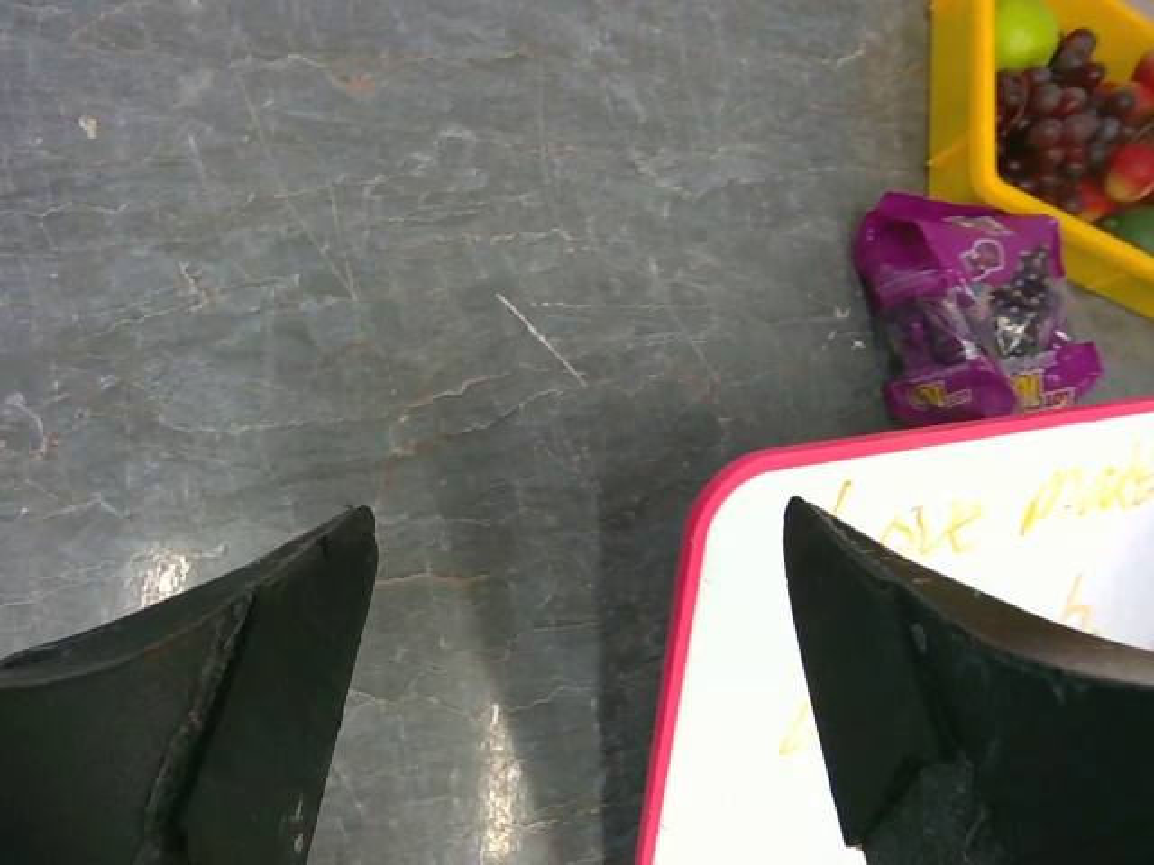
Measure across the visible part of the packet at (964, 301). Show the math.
Physical span: about 12.9 cm
Edges: (876, 321), (1065, 280)
Span in the image = sqrt((1065 - 876)^2 + (321 - 280)^2) = 193 px
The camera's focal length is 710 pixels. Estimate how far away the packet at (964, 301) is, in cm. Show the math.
Depth = focal length * physical span / span in the image = 710 * 12.9 / 193 = 47.5 cm
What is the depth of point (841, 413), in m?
0.467
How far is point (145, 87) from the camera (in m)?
0.331
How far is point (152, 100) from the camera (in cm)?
33.2
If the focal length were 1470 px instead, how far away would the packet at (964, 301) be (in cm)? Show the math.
Depth = focal length * physical span / span in the image = 1470 * 12.9 / 193 = 98.3 cm
